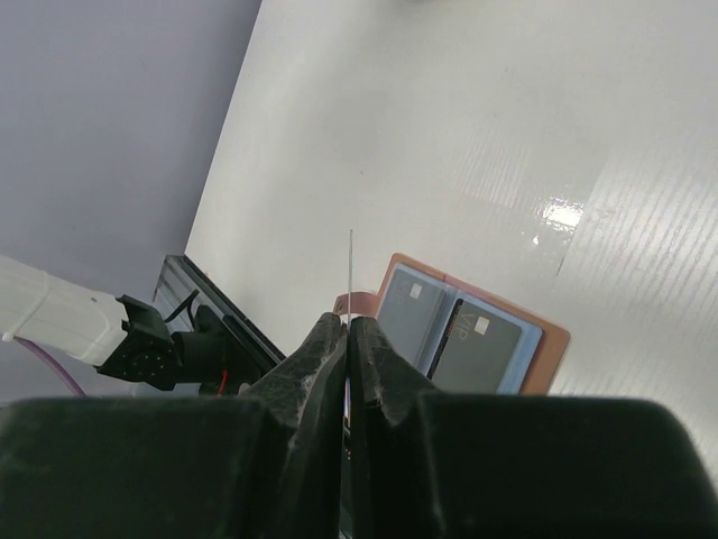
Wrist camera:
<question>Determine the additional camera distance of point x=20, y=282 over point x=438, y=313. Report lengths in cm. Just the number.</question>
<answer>5.6</answer>
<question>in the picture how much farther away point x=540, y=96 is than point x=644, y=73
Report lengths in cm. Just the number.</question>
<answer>4.6</answer>
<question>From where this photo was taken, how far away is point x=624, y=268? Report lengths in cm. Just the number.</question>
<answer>25.0</answer>
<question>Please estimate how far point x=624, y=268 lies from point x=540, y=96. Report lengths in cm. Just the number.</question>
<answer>13.4</answer>
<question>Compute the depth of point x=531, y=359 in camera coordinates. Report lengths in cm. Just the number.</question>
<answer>27.5</answer>
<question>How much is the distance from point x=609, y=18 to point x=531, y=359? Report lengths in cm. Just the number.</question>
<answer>22.3</answer>
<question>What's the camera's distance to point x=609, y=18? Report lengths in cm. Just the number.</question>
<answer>27.8</answer>
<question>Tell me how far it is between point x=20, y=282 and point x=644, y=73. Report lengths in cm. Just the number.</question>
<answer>50.3</answer>
